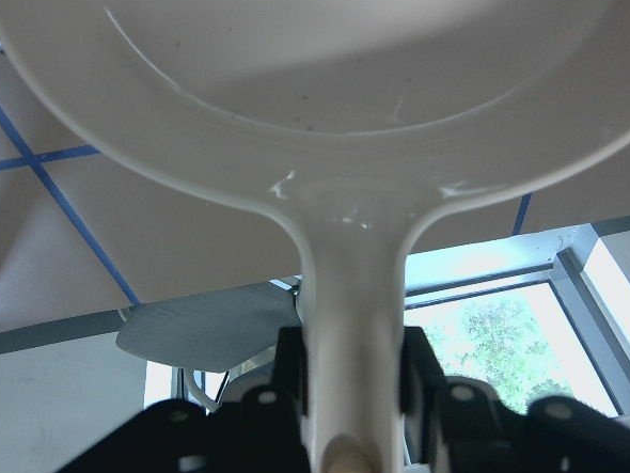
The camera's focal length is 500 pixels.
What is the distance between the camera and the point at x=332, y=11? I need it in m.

0.181 metres or so.

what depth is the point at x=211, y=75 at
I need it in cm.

About 18.6 centimetres.

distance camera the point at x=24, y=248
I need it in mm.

I'd estimate 498 millimetres.

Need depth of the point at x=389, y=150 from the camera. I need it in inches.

It's 7.2 inches away.

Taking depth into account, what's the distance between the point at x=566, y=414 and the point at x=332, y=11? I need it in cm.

I'd say 15.0 centimetres.

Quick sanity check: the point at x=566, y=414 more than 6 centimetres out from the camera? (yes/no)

yes

